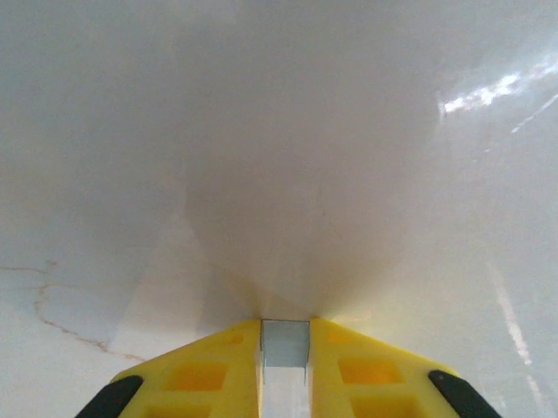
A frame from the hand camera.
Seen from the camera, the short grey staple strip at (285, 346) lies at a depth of 0.089 m.
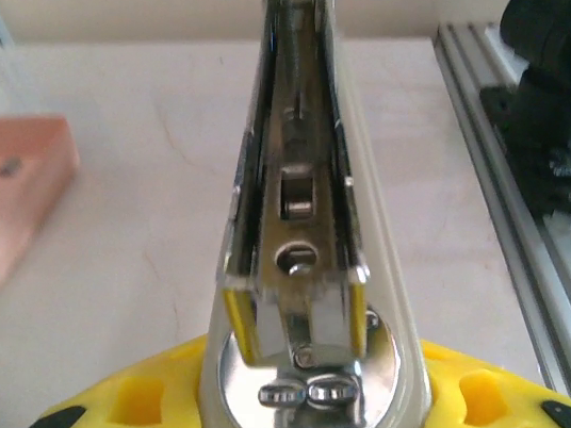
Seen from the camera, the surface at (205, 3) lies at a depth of 0.634 m.
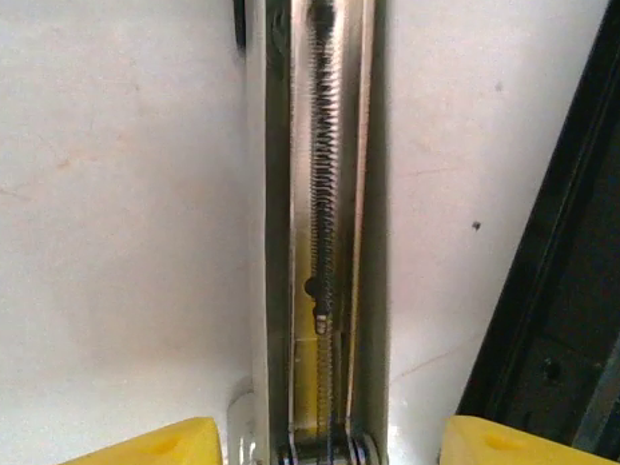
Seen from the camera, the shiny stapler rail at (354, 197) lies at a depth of 0.091 m.
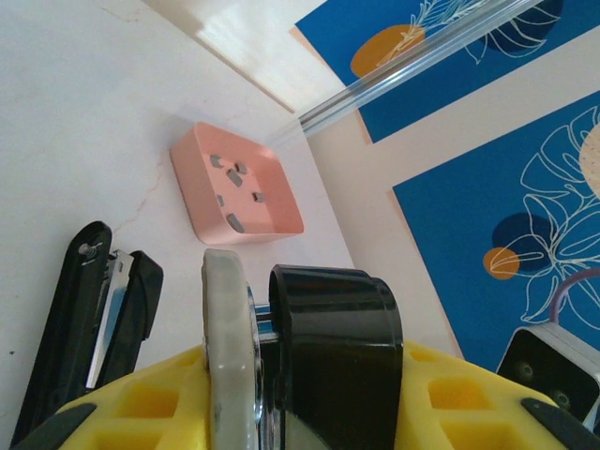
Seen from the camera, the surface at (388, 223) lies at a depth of 0.799 m.
